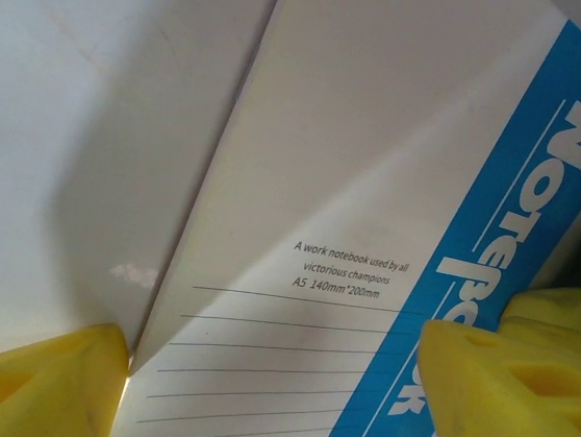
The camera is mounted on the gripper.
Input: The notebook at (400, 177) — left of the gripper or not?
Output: No.
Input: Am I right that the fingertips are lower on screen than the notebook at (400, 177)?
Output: Yes.
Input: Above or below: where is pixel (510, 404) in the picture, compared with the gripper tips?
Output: Below.
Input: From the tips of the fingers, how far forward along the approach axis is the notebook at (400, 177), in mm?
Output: 28 millimeters.
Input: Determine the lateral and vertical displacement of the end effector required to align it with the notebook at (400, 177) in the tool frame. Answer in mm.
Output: Right by 33 millimeters / up by 28 millimeters.
